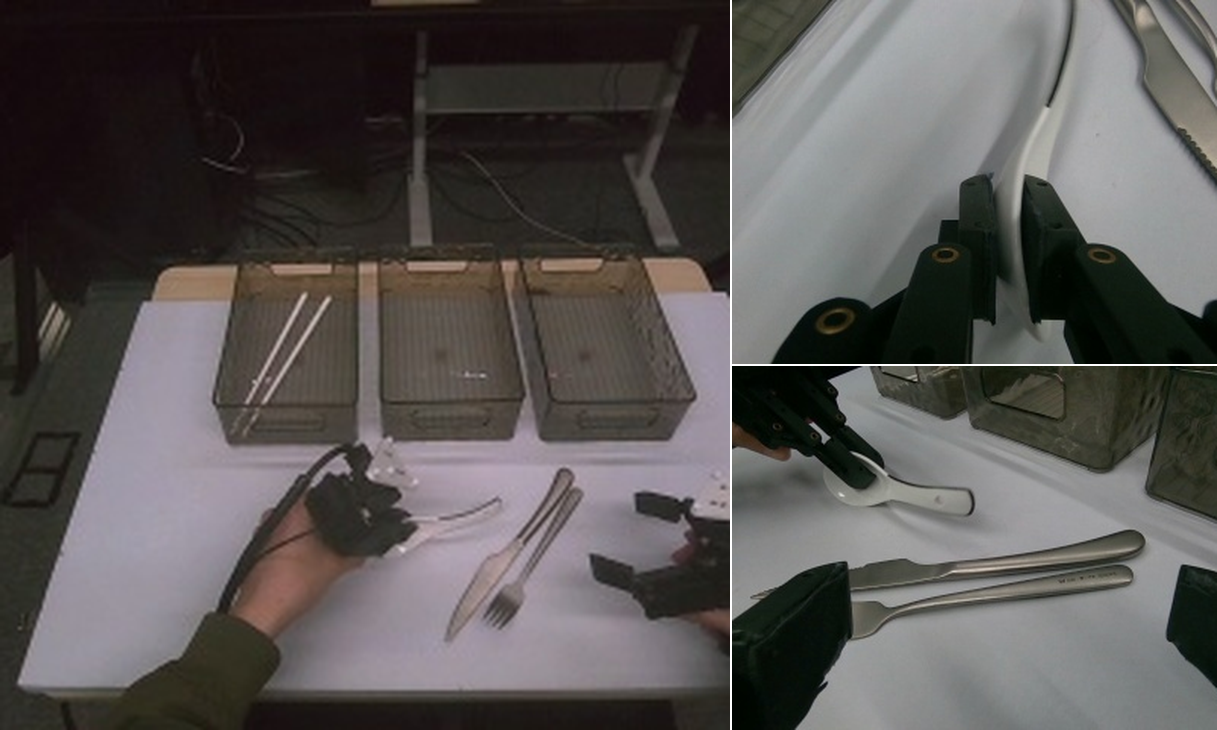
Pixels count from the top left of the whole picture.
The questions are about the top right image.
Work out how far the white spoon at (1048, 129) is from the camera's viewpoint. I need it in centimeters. ~13.6 centimeters
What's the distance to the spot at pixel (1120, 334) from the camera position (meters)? ~0.050 meters
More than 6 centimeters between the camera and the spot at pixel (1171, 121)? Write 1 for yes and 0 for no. 1
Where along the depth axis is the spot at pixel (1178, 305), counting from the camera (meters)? ~0.117 meters
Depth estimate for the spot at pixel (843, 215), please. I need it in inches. ~4.9 inches
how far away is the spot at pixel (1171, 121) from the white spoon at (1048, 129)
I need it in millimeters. ~52 millimeters
